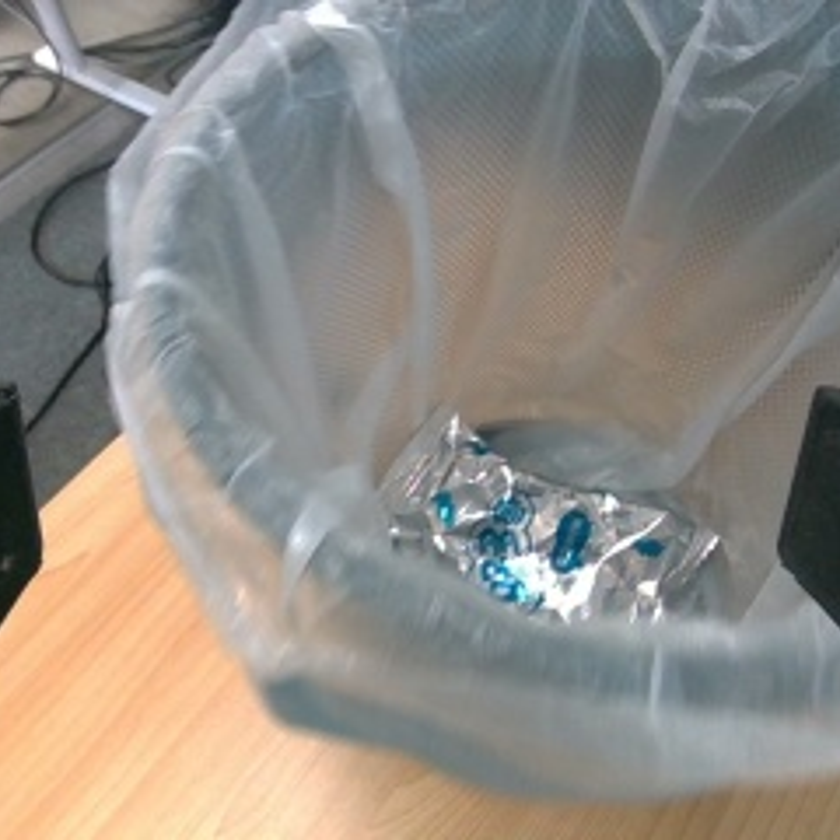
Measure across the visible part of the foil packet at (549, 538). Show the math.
Actual span ~ 16.5 cm
Edge pixels: (391, 473), (698, 600)
Apparent span = sqrt((698 - 391)**2 + (600 - 473)**2) = 332 px
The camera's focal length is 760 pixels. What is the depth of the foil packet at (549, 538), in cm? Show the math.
Distance from the camera = focal length * actual span / apparent span = 760 * 16.5 / 332 = 37.8 cm
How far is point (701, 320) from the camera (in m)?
0.32
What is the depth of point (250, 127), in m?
0.22
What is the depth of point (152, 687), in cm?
40.2
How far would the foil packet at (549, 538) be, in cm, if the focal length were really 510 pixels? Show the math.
Distance from the camera = focal length * actual span / apparent span = 510 * 16.5 / 332 = 25.3 cm
